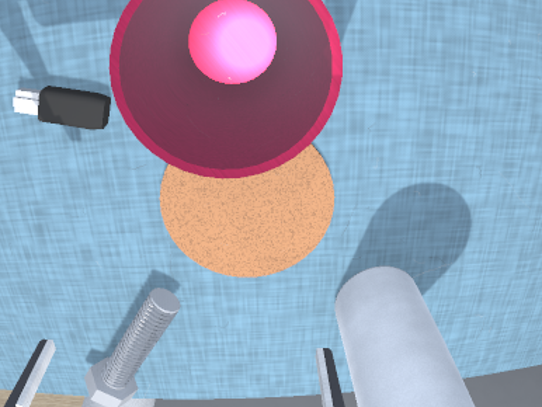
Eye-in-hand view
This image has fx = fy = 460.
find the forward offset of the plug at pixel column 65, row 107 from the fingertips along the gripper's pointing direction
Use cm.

9.1 centimetres

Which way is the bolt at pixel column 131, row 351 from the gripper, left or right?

left

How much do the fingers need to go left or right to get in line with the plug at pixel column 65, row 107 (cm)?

6.6 centimetres left

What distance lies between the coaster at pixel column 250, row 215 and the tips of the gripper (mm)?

105 millimetres

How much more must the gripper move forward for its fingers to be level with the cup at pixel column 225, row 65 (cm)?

10.2 centimetres

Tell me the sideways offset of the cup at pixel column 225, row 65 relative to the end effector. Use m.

0.012 metres right

